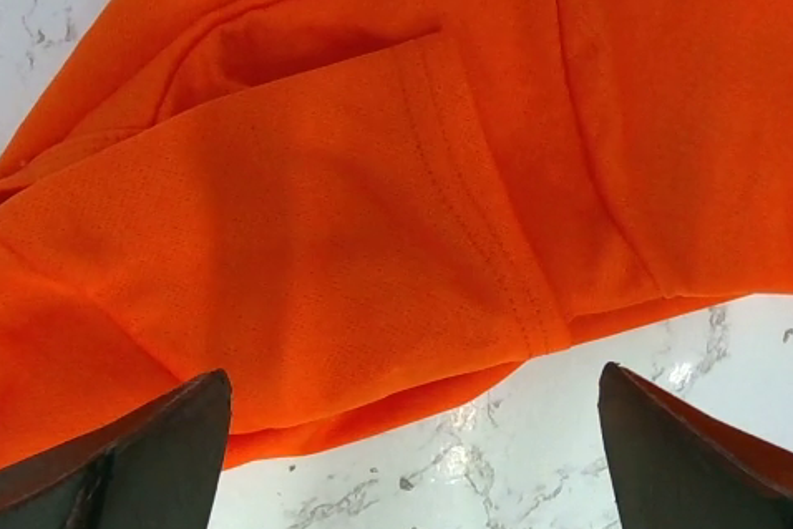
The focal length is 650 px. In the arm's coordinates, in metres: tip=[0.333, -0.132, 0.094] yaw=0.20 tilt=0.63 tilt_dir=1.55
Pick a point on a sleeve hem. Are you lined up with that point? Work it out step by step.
Sleeve hem: pixel (496, 219)
Where the gripper would land if lowered vertically: (391, 333)
Offset right in the image: about 0.032 m
Offset up in the image: about 0.031 m
Image right, in the arm's axes = (cos(yaw), sin(yaw)) = (cos(0.20), sin(0.20)) = (0.980, 0.199)
Image up, in the arm's axes = (-sin(yaw), cos(yaw)) = (-0.199, 0.980)
Move = offset right * image right + offset up * image up = 0.032 * (0.980, 0.199) + 0.031 * (-0.199, 0.980) = (0.025, 0.037) m
Target = tip + move = (0.333, -0.132) + (0.025, 0.037) = (0.358, -0.095) m
Distance to move = sqrt(0.025^2 + 0.037^2) = 0.045 m
Lined up (within 0.02 m)? 0.045 >= 0.02, so no
